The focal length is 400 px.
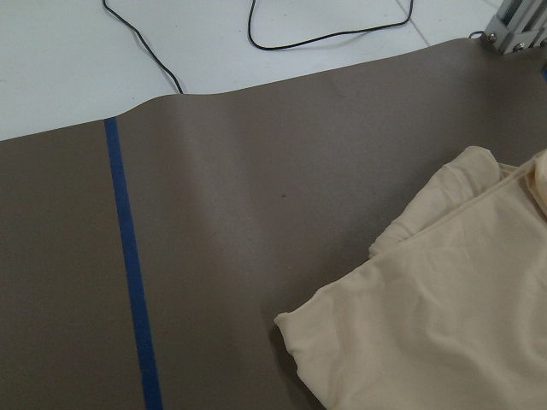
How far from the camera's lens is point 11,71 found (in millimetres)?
507

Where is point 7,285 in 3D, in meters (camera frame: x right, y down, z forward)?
(-0.183, 0.054, 0.271)

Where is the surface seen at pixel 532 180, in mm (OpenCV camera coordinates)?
(201, -21, 309)

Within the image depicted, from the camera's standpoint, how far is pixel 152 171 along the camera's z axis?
316mm

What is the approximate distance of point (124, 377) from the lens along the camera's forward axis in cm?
24.6

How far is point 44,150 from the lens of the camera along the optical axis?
32.3 centimetres

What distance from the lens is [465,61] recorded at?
380 mm

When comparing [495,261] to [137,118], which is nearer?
[495,261]

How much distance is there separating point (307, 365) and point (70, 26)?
1.808 feet

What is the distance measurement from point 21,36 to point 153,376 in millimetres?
521

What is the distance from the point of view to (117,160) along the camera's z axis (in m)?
0.321

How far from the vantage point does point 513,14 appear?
1.163 ft

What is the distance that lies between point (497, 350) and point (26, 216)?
340 millimetres

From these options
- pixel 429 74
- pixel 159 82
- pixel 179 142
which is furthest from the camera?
pixel 159 82

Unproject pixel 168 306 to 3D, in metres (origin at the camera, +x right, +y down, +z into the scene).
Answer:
(-0.071, 0.066, 0.267)

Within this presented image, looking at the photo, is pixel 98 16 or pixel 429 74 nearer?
pixel 429 74

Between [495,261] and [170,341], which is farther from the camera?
[495,261]

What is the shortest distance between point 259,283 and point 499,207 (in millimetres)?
193

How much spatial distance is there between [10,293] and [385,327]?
25.4 centimetres

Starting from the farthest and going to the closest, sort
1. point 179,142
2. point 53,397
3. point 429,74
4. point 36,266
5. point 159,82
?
point 159,82 → point 429,74 → point 179,142 → point 36,266 → point 53,397

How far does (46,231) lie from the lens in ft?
0.952

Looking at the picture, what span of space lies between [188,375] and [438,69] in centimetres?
33.9

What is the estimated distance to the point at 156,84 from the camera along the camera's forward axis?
0.503 metres
